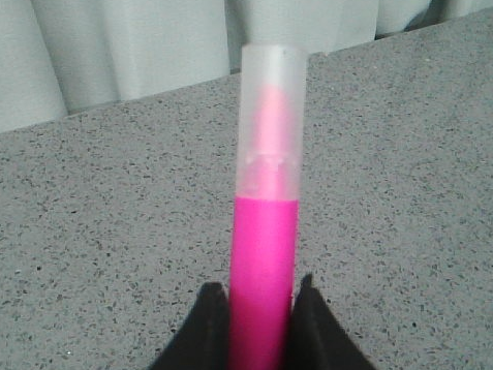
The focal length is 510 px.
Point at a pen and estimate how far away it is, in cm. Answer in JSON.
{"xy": [269, 155], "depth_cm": 10.9}
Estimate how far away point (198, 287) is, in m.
0.279
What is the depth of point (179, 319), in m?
0.265
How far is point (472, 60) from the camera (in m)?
0.472
